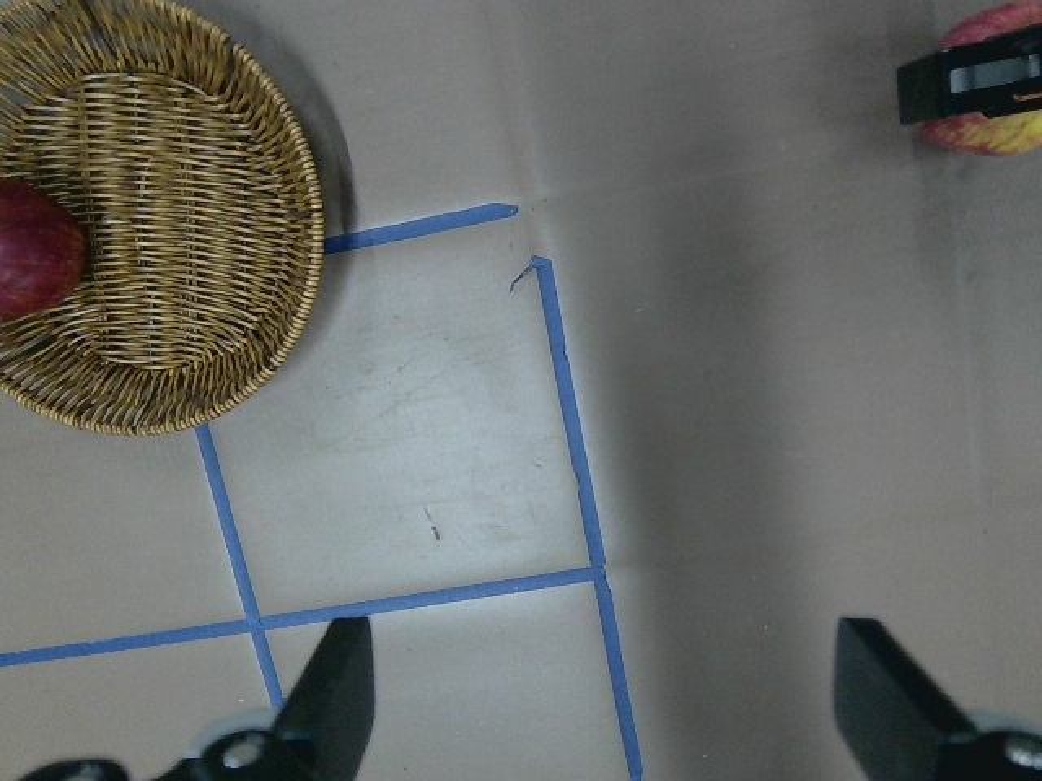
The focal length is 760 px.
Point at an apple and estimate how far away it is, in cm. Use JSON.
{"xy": [41, 236], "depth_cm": 41.4}
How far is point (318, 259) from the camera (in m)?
0.419
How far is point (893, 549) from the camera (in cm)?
48.2
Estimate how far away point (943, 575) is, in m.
0.485
